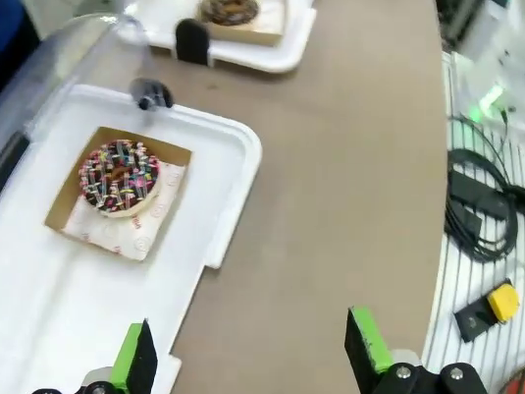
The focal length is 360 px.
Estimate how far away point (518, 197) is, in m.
0.58
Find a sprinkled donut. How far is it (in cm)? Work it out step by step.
Pixel: (118, 173)
Edge pixels: (91, 204), (148, 151)
Size in pixels = √((148 - 91)² + (204 - 151)²) = 78 px
Physical size ≈ 8.7 cm
Distance from the camera = focal length × physical size / size in pixels = 360 × 8.7 / 78 = 40.2 cm
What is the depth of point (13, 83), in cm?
26.7
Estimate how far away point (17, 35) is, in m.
0.56
